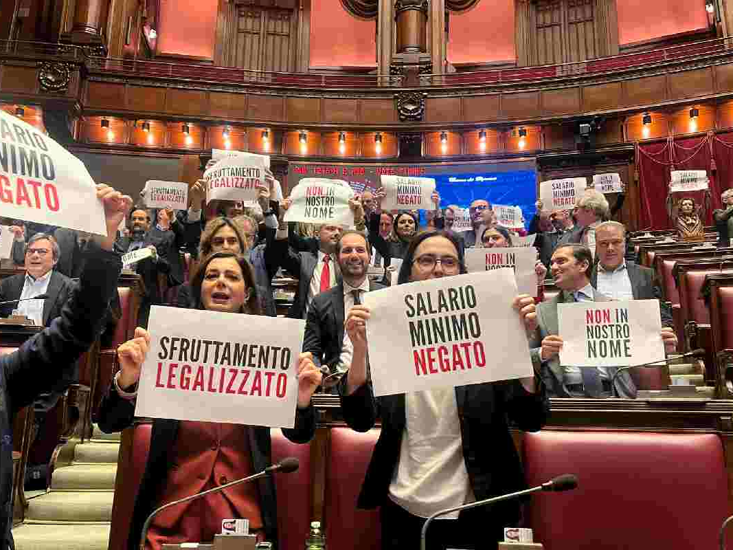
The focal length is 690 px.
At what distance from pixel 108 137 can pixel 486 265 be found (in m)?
9.64

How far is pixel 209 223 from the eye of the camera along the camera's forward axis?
331cm

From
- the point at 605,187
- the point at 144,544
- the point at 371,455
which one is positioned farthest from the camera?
the point at 605,187

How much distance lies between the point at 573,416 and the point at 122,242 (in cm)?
465

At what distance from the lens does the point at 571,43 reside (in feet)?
46.4

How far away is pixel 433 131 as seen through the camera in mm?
11958

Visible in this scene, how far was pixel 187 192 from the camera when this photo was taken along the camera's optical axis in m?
6.61

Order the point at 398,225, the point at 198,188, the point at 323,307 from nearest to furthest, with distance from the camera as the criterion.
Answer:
1. the point at 323,307
2. the point at 198,188
3. the point at 398,225

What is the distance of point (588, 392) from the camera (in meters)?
2.96

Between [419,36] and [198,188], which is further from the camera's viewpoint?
[419,36]

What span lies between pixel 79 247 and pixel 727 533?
3713 mm

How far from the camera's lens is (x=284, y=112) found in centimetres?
1197

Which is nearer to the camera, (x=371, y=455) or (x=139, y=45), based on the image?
(x=371, y=455)

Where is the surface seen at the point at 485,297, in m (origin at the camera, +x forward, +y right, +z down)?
(1.86, 0.32, 0.06)

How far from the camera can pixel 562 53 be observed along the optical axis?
1415cm

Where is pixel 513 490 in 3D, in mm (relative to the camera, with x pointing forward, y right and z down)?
(1852, 395, 579)

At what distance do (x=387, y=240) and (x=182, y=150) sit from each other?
283 inches

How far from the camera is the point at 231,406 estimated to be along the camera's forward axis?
1839 mm

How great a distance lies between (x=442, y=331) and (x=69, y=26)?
12.7 m

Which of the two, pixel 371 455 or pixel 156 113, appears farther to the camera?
pixel 156 113

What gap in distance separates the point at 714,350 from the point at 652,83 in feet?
26.2

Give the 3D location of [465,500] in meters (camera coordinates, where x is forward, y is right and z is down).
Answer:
(1.83, 0.26, 0.60)

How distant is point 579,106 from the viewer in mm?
11452
